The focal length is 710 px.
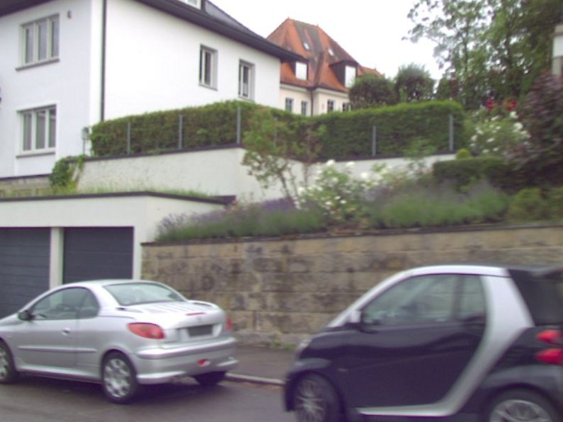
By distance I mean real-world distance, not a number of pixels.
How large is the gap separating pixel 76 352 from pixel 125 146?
12082 millimetres

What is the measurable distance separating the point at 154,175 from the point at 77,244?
3062mm

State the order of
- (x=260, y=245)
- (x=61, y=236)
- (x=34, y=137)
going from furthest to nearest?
(x=34, y=137) > (x=61, y=236) > (x=260, y=245)

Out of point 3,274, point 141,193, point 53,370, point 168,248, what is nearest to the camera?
point 53,370

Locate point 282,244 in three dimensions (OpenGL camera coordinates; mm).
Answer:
(19, -557, -11941)

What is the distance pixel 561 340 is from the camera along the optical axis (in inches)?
208

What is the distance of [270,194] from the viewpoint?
1752cm

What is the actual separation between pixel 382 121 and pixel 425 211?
777 centimetres

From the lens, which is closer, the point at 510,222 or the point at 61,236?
the point at 510,222

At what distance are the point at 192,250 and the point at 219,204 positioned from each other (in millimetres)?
2878

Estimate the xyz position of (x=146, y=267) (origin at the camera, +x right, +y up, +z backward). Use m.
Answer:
(-2.68, -1.10, -13.83)

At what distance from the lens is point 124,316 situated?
7.88m

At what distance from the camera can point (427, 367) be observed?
18.6ft

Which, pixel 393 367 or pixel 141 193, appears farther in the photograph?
pixel 141 193

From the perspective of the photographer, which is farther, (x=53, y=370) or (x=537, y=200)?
(x=537, y=200)

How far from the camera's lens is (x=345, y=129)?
1884cm

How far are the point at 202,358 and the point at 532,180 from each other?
6.76 meters

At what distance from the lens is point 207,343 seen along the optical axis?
8.18 meters

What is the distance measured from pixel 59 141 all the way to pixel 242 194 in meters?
11.1

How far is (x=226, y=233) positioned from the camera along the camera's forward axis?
506 inches

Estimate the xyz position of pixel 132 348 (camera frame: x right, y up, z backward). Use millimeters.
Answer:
(-1626, -1463, -7595)

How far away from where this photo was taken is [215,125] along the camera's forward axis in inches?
693

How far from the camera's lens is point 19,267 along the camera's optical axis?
17138mm
